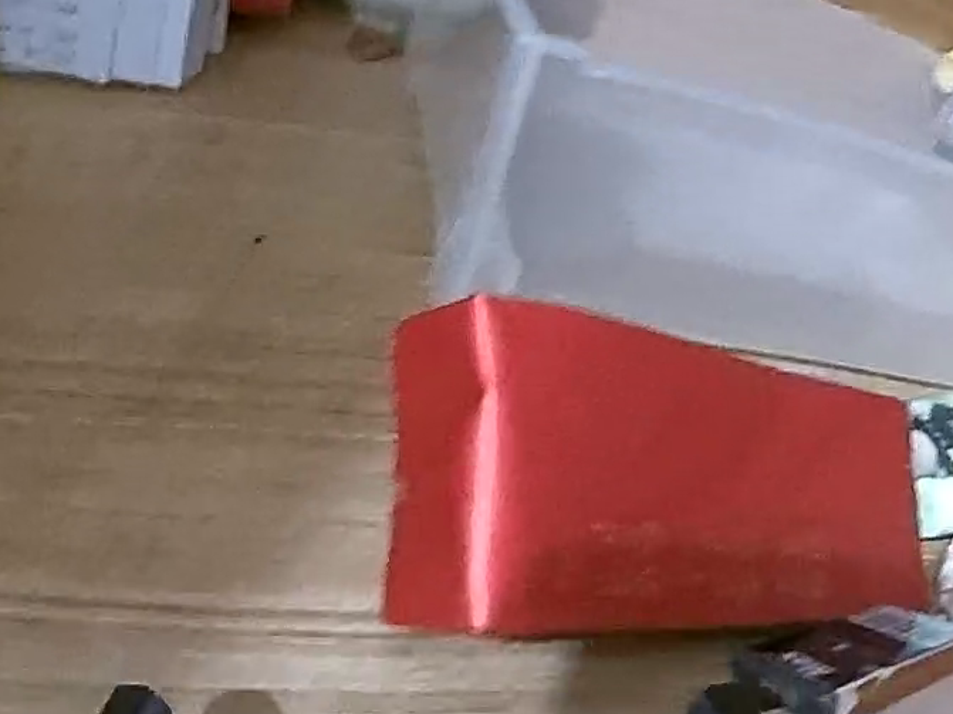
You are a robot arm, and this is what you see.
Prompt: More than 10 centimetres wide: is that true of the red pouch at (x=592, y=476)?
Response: No.

